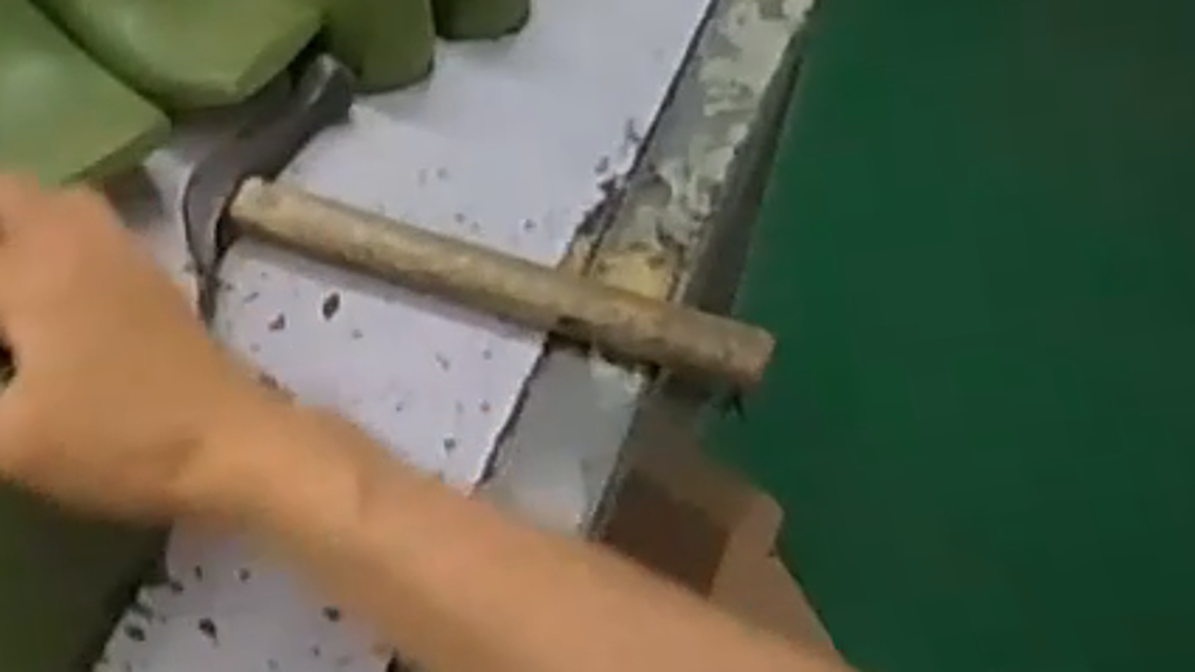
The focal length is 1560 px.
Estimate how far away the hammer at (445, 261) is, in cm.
61.3
